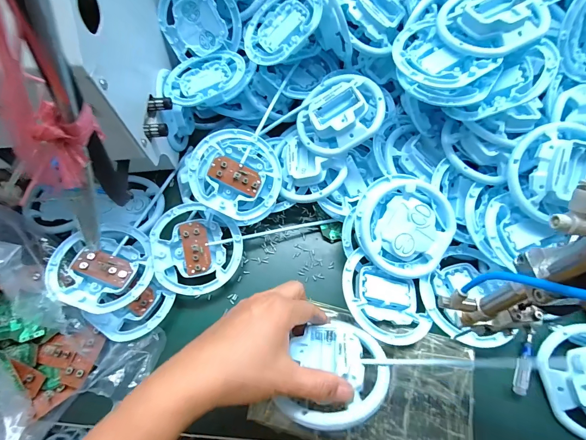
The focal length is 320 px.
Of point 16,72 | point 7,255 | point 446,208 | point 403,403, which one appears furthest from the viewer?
point 446,208

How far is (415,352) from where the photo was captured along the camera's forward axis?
0.32 metres

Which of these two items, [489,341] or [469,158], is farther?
[469,158]

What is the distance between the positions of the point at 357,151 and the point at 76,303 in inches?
14.16

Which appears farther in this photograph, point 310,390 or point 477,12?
point 477,12

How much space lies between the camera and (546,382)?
0.32m

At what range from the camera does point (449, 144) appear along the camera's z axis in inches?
14.20

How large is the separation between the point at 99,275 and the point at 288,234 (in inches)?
8.57

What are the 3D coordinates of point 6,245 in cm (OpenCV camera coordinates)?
(-20.7, 1.8, 22.6)

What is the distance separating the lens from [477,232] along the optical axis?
0.34 m

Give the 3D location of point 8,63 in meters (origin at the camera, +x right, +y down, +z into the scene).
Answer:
(-0.123, -0.068, 0.133)

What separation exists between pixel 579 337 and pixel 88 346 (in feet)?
1.69

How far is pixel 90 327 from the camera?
344mm

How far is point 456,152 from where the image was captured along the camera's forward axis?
369 millimetres

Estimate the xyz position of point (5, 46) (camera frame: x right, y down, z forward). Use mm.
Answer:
(-120, -73, 129)

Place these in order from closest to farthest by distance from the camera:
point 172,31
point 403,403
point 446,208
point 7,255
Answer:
point 7,255 → point 403,403 → point 446,208 → point 172,31

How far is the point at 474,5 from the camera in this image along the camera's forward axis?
31.9cm

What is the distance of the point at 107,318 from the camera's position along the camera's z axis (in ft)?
1.15

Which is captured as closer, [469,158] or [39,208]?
[469,158]

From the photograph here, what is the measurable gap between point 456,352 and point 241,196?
0.28 m

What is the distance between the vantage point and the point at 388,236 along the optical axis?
0.34 m

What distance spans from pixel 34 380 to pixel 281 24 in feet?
1.58

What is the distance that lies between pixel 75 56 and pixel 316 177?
250mm
